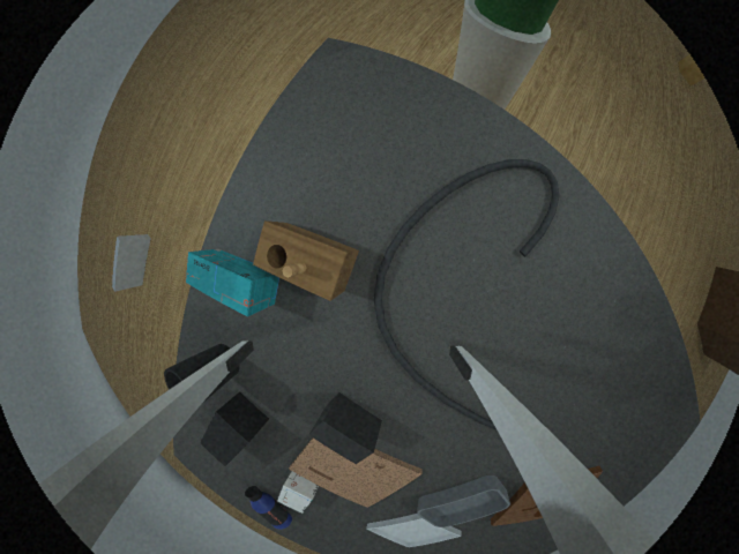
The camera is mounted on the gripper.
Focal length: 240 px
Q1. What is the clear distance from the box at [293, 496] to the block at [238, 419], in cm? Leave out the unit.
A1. 7.3

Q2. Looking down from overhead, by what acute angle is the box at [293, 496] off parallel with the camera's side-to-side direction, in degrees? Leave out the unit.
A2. 68

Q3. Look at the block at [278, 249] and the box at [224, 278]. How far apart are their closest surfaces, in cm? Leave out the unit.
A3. 0.9

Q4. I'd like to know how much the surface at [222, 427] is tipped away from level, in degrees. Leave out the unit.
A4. 1

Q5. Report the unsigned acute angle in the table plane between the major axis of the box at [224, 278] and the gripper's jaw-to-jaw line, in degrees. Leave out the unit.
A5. 16

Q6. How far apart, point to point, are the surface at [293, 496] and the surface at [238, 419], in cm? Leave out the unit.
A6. 14.9

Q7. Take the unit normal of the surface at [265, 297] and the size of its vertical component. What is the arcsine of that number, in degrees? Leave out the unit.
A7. 0

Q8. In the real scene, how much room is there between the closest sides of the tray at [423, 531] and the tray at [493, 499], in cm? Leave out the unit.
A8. 1.0

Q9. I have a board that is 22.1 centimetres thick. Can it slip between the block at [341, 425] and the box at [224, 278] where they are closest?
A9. No.

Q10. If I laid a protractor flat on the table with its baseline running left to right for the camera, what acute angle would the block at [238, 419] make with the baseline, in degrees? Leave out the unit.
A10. 51

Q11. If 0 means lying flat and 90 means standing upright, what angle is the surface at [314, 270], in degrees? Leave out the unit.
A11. 0

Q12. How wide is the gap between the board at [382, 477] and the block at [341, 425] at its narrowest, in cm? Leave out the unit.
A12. 1.6

